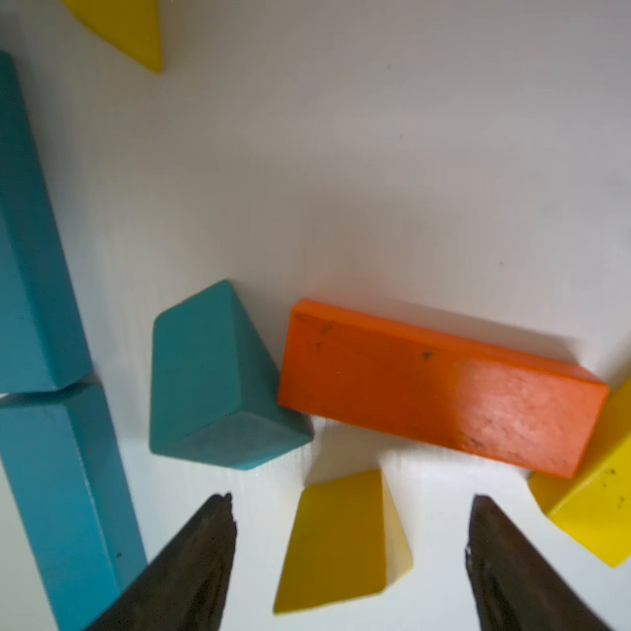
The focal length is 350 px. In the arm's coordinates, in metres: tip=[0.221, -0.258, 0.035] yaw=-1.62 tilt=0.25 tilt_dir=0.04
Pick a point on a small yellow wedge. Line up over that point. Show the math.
Small yellow wedge: at (338, 546)
Going straight down, the gripper lands at: (352, 454)
Offset right in the image ~ -0.003 m
Offset up in the image ~ -0.007 m
Image right, in the arm's axes = (cos(yaw), sin(yaw)) = (cos(-1.62), sin(-1.62)) = (-0.049, -0.999)
Image up, in the arm's axes = (-sin(yaw), cos(yaw)) = (0.999, -0.049)
Move = offset right * image right + offset up * image up = -0.003 * (-0.049, -0.999) + (-0.007) * (0.999, -0.049) = (-0.007, 0.003) m
Goal = tip + move = (0.221, -0.258) + (-0.007, 0.003) = (0.214, -0.255) m
Distance to move = sqrt((-0.007)**2 + 0.003**2) = 0.008 m
Lined up before moving (within 0.02 m)? 0.008 < 0.02, so yes
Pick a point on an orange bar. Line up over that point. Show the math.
Orange bar: at (437, 387)
Going straight down, the gripper lands at: (352, 454)
Offset right in the image ~ 0.025 m
Offset up in the image ~ 0.030 m
Image right, in the arm's axes = (cos(yaw), sin(yaw)) = (cos(-1.62), sin(-1.62)) = (-0.049, -0.999)
Image up, in the arm's axes = (-sin(yaw), cos(yaw)) = (0.999, -0.049)
Move = offset right * image right + offset up * image up = 0.025 * (-0.049, -0.999) + 0.030 * (0.999, -0.049) = (0.029, -0.026) m
Goal = tip + move = (0.221, -0.258) + (0.029, -0.026) = (0.250, -0.284) m
Distance to move = sqrt(0.029**2 + (-0.026)**2) = 0.039 m
Lined up before moving (within 0.02 m)? 0.039 >= 0.02, so no
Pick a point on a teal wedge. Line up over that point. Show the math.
Teal wedge: at (212, 377)
Going straight down, the gripper lands at: (352, 454)
Offset right in the image ~ -0.036 m
Offset up in the image ~ 0.034 m
Image right, in the arm's axes = (cos(yaw), sin(yaw)) = (cos(-1.62), sin(-1.62)) = (-0.049, -0.999)
Image up, in the arm's axes = (-sin(yaw), cos(yaw)) = (0.999, -0.049)
Move = offset right * image right + offset up * image up = -0.036 * (-0.049, -0.999) + 0.034 * (0.999, -0.049) = (0.036, 0.034) m
Goal = tip + move = (0.221, -0.258) + (0.036, 0.034) = (0.257, -0.224) m
Distance to move = sqrt(0.036**2 + 0.034**2) = 0.050 m
Lined up before moving (within 0.02 m)? 0.050 >= 0.02, so no
